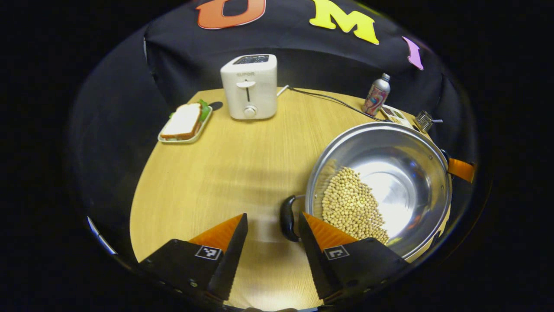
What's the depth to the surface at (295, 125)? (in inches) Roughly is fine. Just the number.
12
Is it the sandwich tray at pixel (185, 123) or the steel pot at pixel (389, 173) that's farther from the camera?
sandwich tray
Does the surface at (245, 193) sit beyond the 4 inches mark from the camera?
yes
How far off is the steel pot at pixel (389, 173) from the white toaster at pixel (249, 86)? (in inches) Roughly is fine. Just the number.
13
